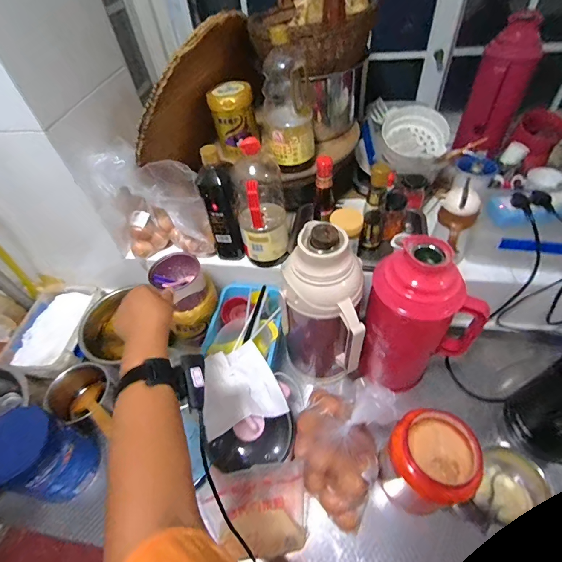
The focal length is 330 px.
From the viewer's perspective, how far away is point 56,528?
64.4cm

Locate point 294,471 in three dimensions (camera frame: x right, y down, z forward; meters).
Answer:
(0.023, 0.322, 0.558)

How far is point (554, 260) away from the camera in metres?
0.67

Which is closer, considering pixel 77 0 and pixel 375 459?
pixel 375 459

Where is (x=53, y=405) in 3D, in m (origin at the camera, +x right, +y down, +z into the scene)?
(-0.503, 0.275, 0.733)

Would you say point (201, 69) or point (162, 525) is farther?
point (201, 69)

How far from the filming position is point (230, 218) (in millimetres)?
710

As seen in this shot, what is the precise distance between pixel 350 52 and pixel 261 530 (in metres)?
0.90

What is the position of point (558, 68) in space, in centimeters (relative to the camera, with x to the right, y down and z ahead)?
(73.8, -56.7, 88.1)

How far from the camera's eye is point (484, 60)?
781 millimetres

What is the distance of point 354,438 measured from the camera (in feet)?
1.85

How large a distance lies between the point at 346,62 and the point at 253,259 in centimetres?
46.0

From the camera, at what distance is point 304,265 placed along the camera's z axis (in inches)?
21.36

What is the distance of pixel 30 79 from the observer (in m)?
0.56

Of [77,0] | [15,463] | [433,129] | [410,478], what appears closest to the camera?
[410,478]

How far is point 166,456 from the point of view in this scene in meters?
0.32

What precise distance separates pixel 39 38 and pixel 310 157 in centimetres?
52.8

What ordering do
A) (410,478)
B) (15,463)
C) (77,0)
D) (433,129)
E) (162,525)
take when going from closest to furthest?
(162,525)
(410,478)
(15,463)
(77,0)
(433,129)

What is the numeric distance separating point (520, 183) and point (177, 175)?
0.81m

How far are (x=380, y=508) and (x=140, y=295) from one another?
56.4 cm

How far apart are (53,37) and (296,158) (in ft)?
1.62

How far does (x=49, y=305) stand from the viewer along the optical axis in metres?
0.92

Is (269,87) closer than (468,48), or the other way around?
(269,87)
